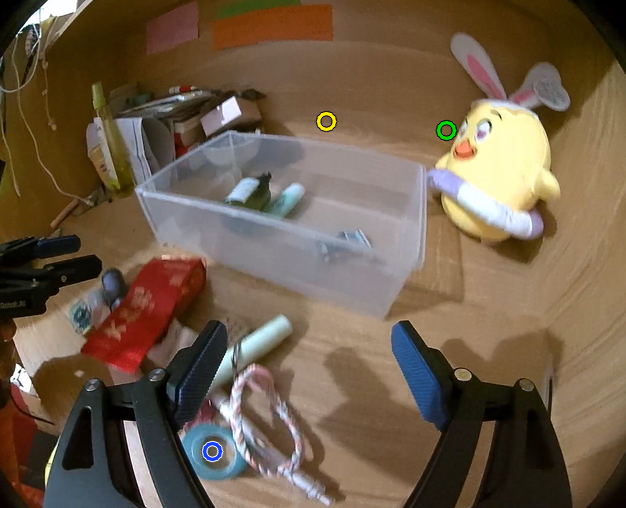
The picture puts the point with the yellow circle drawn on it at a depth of 0.350 m.
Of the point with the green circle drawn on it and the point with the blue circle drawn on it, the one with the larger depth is the point with the green circle drawn on it.
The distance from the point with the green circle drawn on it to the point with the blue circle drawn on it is 0.450 m.
